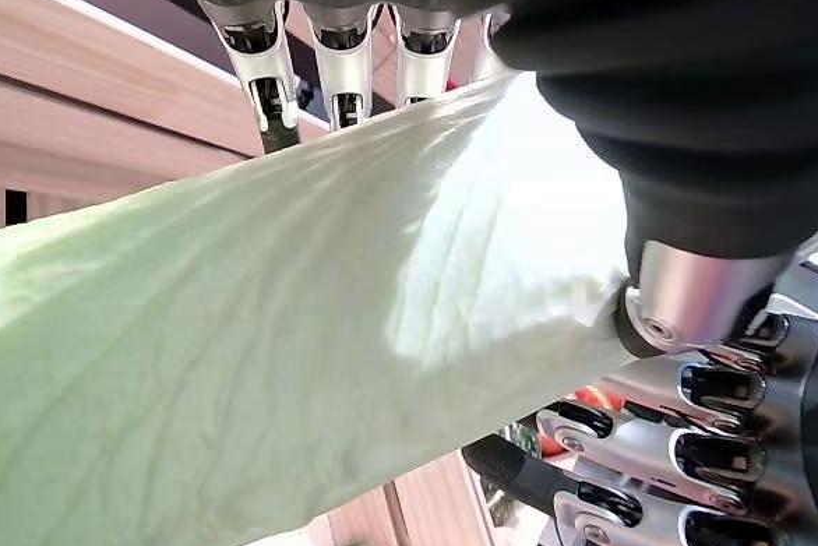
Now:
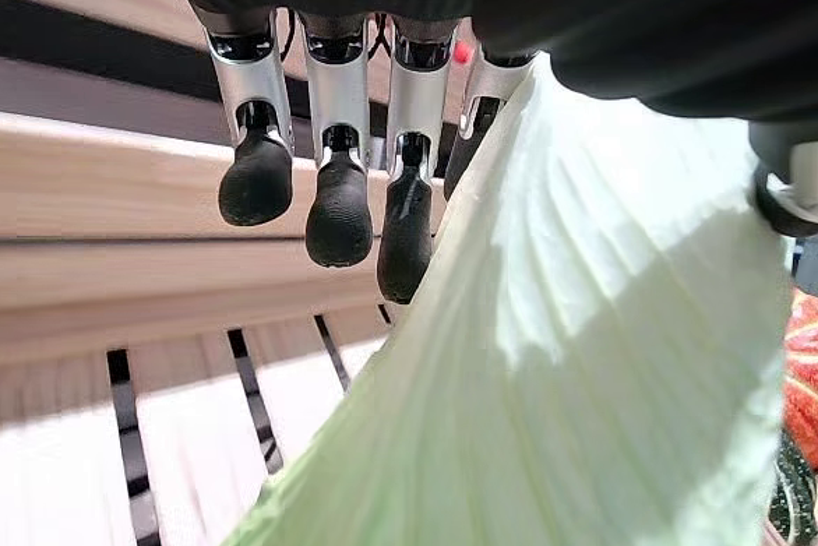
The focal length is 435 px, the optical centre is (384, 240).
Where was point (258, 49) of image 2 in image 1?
on the gripper
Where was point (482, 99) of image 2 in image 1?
moved
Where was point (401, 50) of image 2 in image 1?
on the gripper
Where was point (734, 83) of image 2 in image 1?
on the gripper
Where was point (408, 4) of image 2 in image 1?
on the gripper
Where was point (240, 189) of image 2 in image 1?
moved
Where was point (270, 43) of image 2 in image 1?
on the gripper
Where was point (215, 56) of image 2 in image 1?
on the gripper
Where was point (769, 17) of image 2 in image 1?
on the gripper
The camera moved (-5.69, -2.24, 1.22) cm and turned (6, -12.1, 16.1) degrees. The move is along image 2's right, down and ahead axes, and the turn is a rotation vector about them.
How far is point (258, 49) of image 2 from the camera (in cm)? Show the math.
Same point in image 1: it moves with the camera, so can't triangulate
Depth ~ 10.9 cm
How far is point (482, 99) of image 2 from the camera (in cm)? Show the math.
Same point in image 1: it moved, so can't triangulate
Depth ~ 11.8 cm
